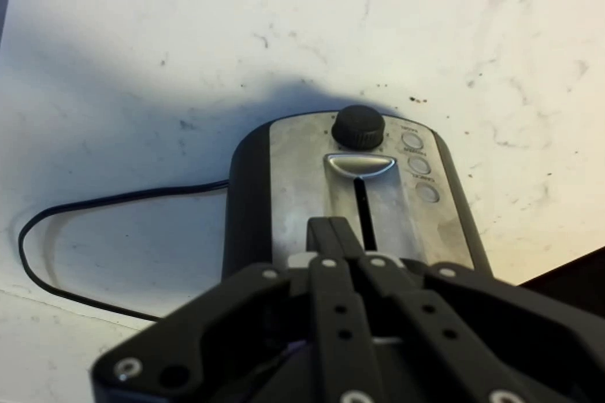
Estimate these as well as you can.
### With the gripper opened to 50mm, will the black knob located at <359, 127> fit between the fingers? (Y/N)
Y

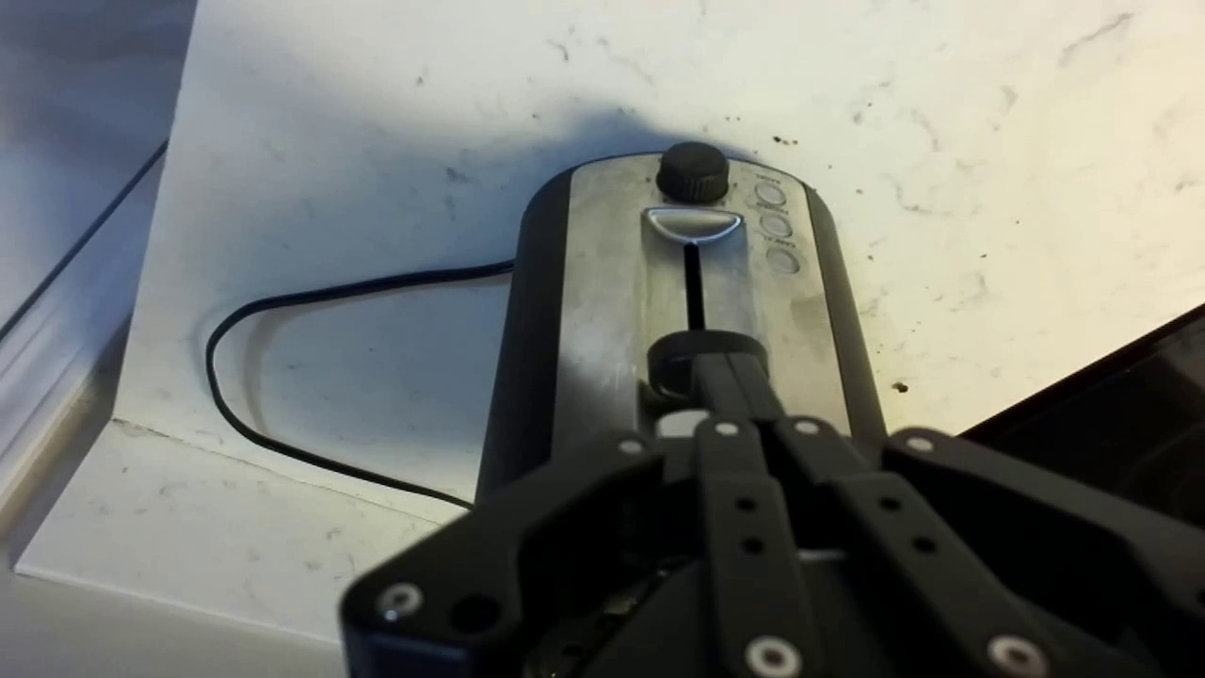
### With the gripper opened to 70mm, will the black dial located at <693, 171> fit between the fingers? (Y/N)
Y

